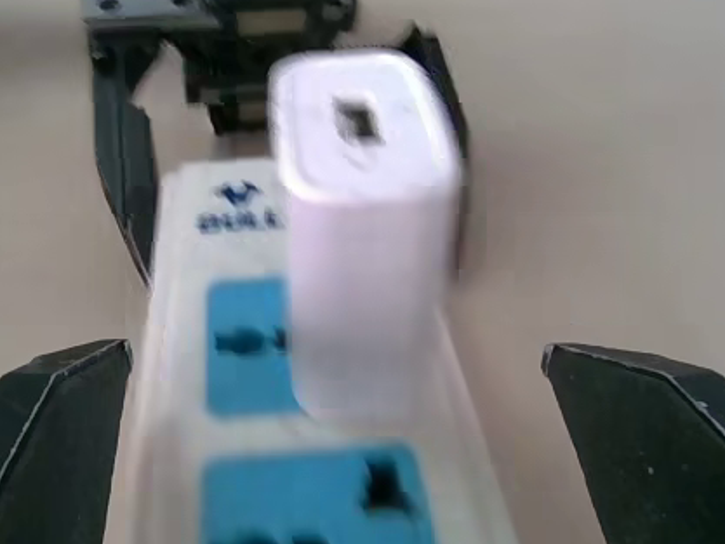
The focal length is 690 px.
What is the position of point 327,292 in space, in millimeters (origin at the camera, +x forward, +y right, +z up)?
(99, -5, -3)

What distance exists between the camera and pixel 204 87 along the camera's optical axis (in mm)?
207

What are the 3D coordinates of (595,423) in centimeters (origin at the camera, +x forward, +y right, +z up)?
(9.2, 3.0, -2.0)

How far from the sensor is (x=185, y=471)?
0.104 m

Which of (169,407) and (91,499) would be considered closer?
(91,499)

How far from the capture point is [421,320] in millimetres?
104

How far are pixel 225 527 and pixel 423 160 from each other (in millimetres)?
60

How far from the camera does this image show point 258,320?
0.128 m

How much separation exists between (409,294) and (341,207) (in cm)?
1.8

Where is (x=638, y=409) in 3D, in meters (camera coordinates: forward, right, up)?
(0.083, 0.032, -0.016)

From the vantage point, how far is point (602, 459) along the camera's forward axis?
0.091 meters

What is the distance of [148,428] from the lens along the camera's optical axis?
0.110 metres

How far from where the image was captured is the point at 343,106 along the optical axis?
0.350ft

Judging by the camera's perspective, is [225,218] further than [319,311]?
Yes

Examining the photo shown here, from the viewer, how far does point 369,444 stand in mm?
109

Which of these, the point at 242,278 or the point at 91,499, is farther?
the point at 242,278

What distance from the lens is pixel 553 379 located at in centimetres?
10.2

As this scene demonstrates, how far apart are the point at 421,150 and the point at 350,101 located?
16 mm

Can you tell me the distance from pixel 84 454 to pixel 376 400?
0.163 feet

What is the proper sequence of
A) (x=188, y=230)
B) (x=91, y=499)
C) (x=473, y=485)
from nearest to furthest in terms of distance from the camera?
(x=91, y=499), (x=473, y=485), (x=188, y=230)

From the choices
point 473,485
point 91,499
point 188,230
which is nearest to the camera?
point 91,499

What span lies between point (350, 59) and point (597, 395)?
64 millimetres

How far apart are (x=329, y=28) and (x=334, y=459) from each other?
13.4cm
